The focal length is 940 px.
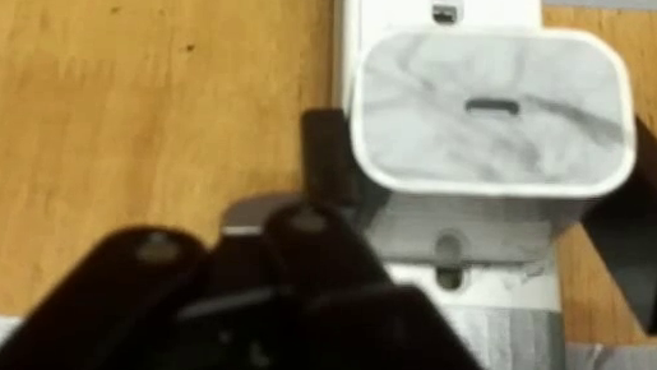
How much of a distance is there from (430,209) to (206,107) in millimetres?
87

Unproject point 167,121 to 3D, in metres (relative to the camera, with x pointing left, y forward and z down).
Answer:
(0.037, 0.217, -0.015)

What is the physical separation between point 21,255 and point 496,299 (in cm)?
10.2

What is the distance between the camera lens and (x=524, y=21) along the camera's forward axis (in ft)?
0.667

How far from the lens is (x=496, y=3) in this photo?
0.204 m

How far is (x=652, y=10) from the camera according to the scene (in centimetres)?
24.1

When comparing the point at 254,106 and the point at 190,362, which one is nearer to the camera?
the point at 190,362

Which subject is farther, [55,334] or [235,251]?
[235,251]

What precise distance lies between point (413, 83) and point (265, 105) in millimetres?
80

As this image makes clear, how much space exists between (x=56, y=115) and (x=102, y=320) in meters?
0.123

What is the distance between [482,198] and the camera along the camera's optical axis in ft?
0.468

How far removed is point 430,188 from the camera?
14.1cm

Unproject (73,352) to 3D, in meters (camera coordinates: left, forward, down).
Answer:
(0.026, 0.097, 0.017)

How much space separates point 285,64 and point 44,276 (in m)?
0.074

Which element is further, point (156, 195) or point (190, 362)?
point (156, 195)

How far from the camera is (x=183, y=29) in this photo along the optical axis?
8.90 inches

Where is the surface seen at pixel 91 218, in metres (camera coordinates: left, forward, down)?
(0.052, 0.207, 0.007)

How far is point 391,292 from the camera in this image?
10.1 centimetres

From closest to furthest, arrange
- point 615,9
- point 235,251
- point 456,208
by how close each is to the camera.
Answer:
point 235,251, point 456,208, point 615,9

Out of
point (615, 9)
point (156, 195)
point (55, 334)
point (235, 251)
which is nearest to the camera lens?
point (55, 334)

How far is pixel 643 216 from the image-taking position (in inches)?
5.49

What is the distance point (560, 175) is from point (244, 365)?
5.6 cm

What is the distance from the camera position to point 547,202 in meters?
0.142
